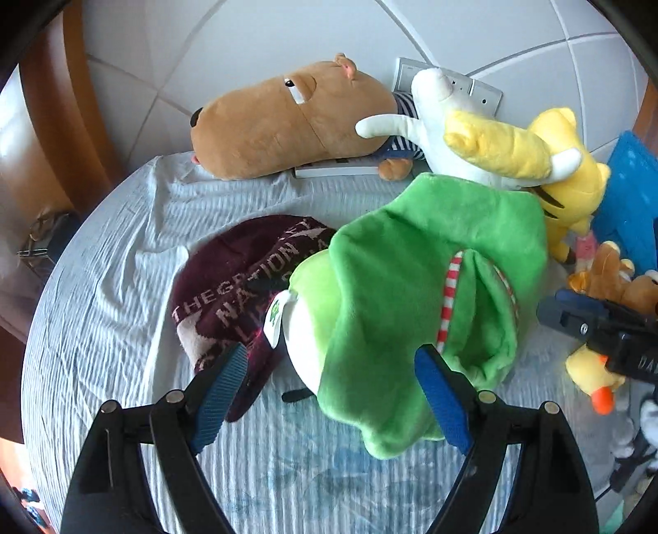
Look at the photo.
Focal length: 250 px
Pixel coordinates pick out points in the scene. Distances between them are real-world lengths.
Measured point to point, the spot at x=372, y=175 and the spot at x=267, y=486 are 41.2 centimetres apart.
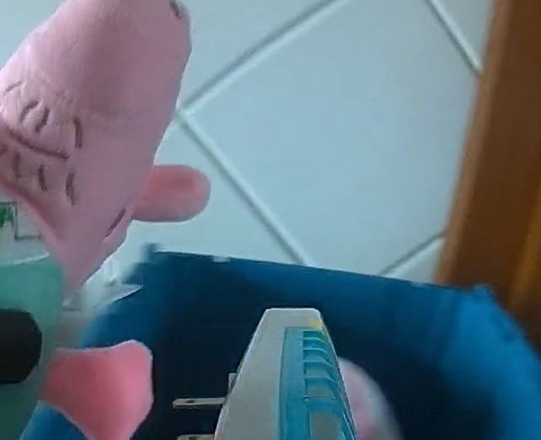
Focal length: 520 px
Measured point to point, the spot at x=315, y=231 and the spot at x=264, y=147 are 16.2 centimetres apart.
